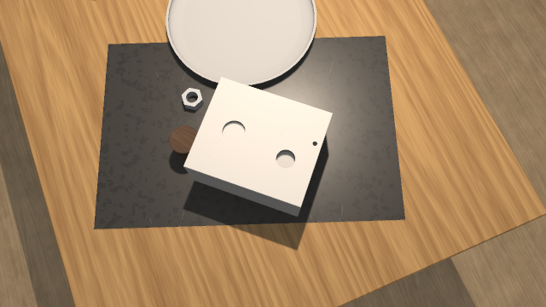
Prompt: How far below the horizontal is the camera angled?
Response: 74 degrees.

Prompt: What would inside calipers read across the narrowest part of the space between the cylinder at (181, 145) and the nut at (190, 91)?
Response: 3.7 cm.

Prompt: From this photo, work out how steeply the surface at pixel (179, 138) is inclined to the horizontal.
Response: 0 degrees.

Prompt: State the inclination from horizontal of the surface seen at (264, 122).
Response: 0 degrees.

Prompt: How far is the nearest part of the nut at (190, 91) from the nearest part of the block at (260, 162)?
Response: 3.0 cm.

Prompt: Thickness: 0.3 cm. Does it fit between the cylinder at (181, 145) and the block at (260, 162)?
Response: Yes.

